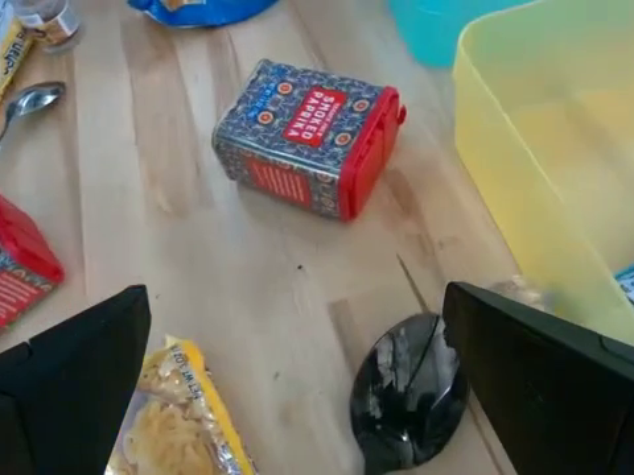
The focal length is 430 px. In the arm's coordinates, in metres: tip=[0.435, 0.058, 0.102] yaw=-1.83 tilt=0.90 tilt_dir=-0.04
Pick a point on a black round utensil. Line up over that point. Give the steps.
Black round utensil: pixel (411, 387)
Going straight down, the gripper lands at: (349, 383)
Offset right in the picture ≈ 0.026 m
Offset up in the picture ≈ -0.005 m
Picture right, in the arm's axes = (cos(yaw), sin(yaw)) = (cos(-1.83), sin(-1.83)) = (-0.256, -0.967)
Picture up, in the arm's axes = (-sin(yaw), cos(yaw)) = (0.967, -0.256)
Move = offset right × picture right + offset up × picture up = 0.026 × (-0.256, -0.967) + (-0.005) × (0.967, -0.256) = (-0.011, -0.024) m
Goal = tip + move = (0.435, 0.058) + (-0.011, -0.024) = (0.424, 0.034) m
Distance to move = √((-0.011)² + (-0.024)²) = 0.026 m
Already lined up (within 0.02 m)? 0.026 ≥ 0.02, so no
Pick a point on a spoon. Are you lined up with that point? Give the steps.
Spoon: pixel (41, 94)
Going straight down, the gripper lands at: (349, 383)
Offset right in the picture ≈ -0.214 m
Offset up in the picture ≈ 0.218 m
Picture right, in the arm's axes = (cos(yaw), sin(yaw)) = (cos(-1.83), sin(-1.83)) = (-0.256, -0.967)
Picture up, in the arm's axes = (-sin(yaw), cos(yaw)) = (0.967, -0.256)
Move = offset right × picture right + offset up × picture up = -0.214 × (-0.256, -0.967) + 0.218 × (0.967, -0.256) = (0.266, 0.151) m
Goal = tip + move = (0.435, 0.058) + (0.266, 0.151) = (0.701, 0.209) m
Distance to move = √(0.266² + 0.151²) = 0.306 m
Lined up (within 0.02 m)? 0.306 ≥ 0.02, so no
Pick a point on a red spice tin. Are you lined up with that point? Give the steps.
Red spice tin: pixel (305, 131)
Going straight down, the gripper lands at: (349, 383)
Offset right in the picture ≈ -0.008 m
Offset up in the picture ≈ 0.115 m
Picture right, in the arm's axes = (cos(yaw), sin(yaw)) = (cos(-1.83), sin(-1.83)) = (-0.256, -0.967)
Picture up, in the arm's axes = (-sin(yaw), cos(yaw)) = (0.967, -0.256)
Move = offset right × picture right + offset up × picture up = -0.008 × (-0.256, -0.967) + 0.115 × (0.967, -0.256) = (0.113, -0.022) m
Goal = tip + move = (0.435, 0.058) + (0.113, -0.022) = (0.548, 0.036) m
Distance to move = √(0.113² + (-0.022)²) = 0.115 m
Lined up (within 0.02 m)? 0.115 ≥ 0.02, so no
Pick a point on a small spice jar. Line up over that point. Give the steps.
Small spice jar: pixel (56, 27)
Going straight down, the gripper lands at: (349, 383)
Offset right in the picture ≈ -0.209 m
Offset up in the picture ≈ 0.283 m
Picture right, in the arm's axes = (cos(yaw), sin(yaw)) = (cos(-1.83), sin(-1.83)) = (-0.256, -0.967)
Picture up, in the arm's axes = (-sin(yaw), cos(yaw)) = (0.967, -0.256)
Move = offset right × picture right + offset up × picture up = -0.209 × (-0.256, -0.967) + 0.283 × (0.967, -0.256) = (0.327, 0.130) m
Goal = tip + move = (0.435, 0.058) + (0.327, 0.130) = (0.762, 0.188) m
Distance to move = √(0.327² + 0.130²) = 0.352 m
Already lined up (within 0.02 m)? 0.352 ≥ 0.02, so no
